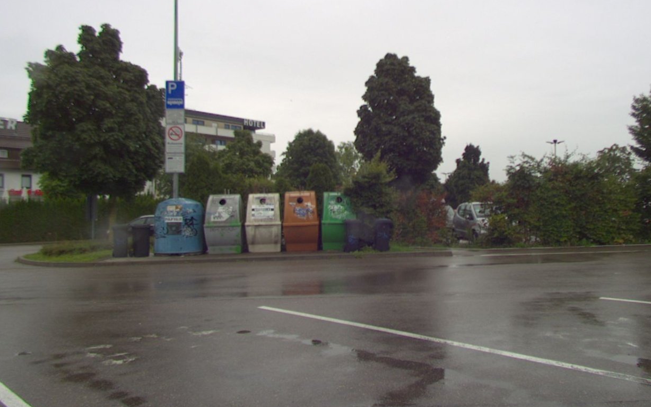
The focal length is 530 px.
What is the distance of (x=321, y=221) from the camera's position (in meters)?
15.5

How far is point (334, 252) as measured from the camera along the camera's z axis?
15.2 meters

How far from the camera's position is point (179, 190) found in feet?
154

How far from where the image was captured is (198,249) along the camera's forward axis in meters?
15.5

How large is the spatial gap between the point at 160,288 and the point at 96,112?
626 cm

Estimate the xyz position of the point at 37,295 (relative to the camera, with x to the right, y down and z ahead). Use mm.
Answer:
(-5101, 1581, 9766)

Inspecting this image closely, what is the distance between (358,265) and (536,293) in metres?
6.57

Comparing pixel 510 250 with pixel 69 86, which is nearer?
pixel 510 250

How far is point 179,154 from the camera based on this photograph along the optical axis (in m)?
17.0

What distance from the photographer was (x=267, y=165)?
32.3 m

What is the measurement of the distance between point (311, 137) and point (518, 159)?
4539cm

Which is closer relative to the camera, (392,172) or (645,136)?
(392,172)

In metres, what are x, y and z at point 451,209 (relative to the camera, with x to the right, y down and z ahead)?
(4.21, 0.19, 17.47)

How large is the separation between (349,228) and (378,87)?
681 centimetres

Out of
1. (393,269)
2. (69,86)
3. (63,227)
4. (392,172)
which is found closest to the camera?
(393,269)

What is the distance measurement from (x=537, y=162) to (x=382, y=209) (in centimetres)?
555

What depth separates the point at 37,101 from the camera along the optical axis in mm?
17111

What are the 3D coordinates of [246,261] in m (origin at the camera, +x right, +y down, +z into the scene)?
(-2.07, 1.48, 14.19)

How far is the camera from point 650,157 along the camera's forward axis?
57.2 feet

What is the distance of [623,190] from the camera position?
16339 mm

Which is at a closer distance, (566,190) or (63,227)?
(566,190)

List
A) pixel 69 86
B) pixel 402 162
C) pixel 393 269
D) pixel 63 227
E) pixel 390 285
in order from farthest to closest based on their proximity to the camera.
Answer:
1. pixel 63 227
2. pixel 402 162
3. pixel 69 86
4. pixel 390 285
5. pixel 393 269

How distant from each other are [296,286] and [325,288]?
0.82 meters
